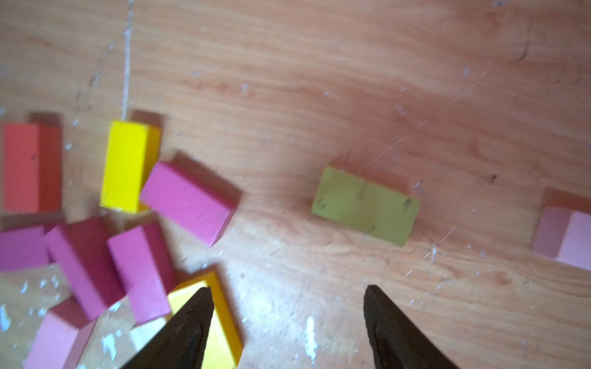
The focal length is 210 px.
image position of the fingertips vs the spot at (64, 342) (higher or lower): higher
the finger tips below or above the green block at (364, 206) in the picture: below
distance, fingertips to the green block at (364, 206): 0.069 m
